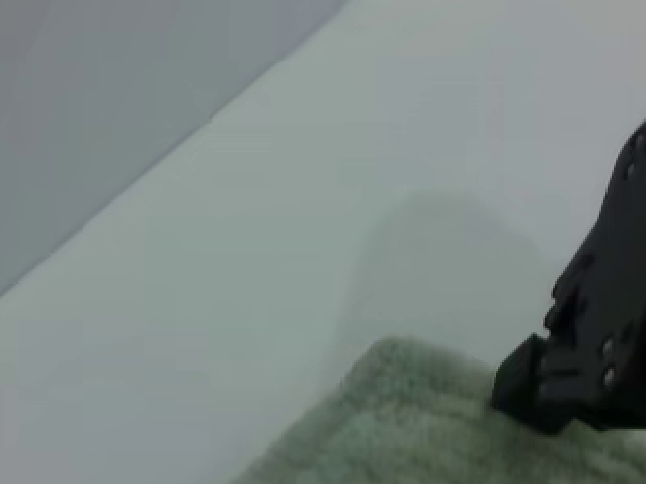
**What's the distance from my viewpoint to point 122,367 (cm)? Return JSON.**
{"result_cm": 39.5}

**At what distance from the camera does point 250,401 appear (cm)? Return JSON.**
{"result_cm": 37.7}

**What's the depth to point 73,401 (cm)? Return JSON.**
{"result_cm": 38.8}

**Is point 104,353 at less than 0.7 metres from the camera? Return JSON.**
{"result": true}

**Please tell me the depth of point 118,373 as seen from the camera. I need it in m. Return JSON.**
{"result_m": 0.394}

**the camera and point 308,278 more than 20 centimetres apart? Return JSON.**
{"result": true}

